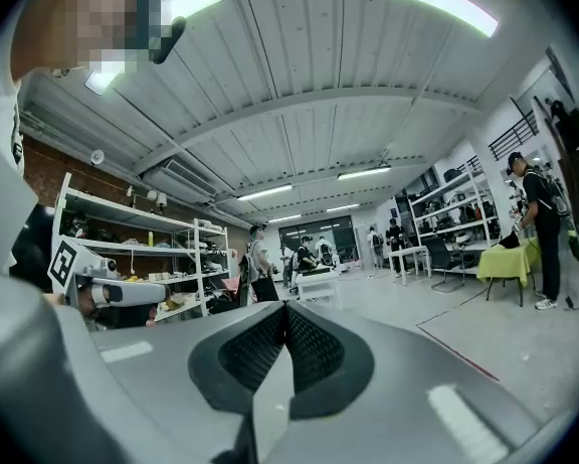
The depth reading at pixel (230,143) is 6.9 feet.
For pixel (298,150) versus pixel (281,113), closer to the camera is pixel (281,113).
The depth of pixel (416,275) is 10.9 feet.
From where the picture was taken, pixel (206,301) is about 7.8 feet away.
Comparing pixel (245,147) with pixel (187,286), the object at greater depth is pixel (187,286).
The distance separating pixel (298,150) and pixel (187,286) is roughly 11.2 feet.
